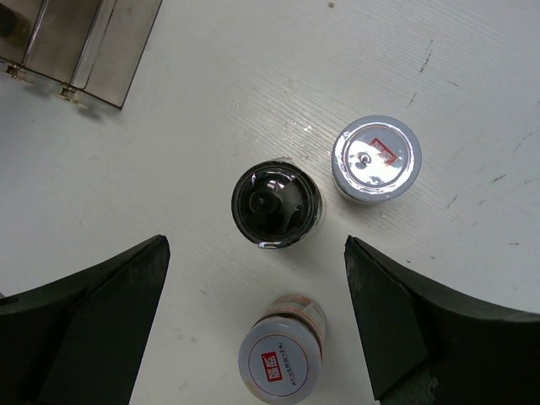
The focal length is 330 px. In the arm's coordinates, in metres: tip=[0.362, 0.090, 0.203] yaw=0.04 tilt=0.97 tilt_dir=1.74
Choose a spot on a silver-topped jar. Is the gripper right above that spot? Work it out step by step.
Silver-topped jar: at (377, 152)
Spot straight below the gripper: (283, 240)
Error right in the picture: about 0.065 m
Error up in the picture: about 0.061 m
Picture right, in the arm's axes = (cos(yaw), sin(yaw)) = (cos(0.04), sin(0.04)) = (0.999, 0.040)
Picture up, in the arm's axes = (-sin(yaw), cos(yaw)) = (-0.040, 0.999)
Move = error right * picture right + error up * picture up = 0.065 * (0.999, 0.040) + 0.061 * (-0.040, 0.999) = (0.062, 0.064) m
Goal = tip + move = (0.362, 0.090) + (0.062, 0.064) = (0.424, 0.154) m
Distance to move = sqrt(0.062^2 + 0.064^2) = 0.089 m
Lined up (within 0.02 m)? 0.089 >= 0.02, so no
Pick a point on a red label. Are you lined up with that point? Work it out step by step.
Red label: at (271, 363)
Spot straight below the gripper: (283, 240)
Error right in the picture: about -0.012 m
Error up in the picture: about -0.090 m
Picture right, in the arm's axes = (cos(yaw), sin(yaw)) = (cos(0.04), sin(0.04)) = (0.999, 0.040)
Picture up, in the arm's axes = (-sin(yaw), cos(yaw)) = (-0.040, 0.999)
Move = error right * picture right + error up * picture up = -0.012 * (0.999, 0.040) + (-0.090) * (-0.040, 0.999) = (-0.008, -0.090) m
Goal = tip + move = (0.362, 0.090) + (-0.008, -0.090) = (0.354, 0.000) m
Distance to move = sqrt((-0.008)^2 + (-0.090)^2) = 0.090 m
Lined up (within 0.02 m)? 0.090 >= 0.02, so no
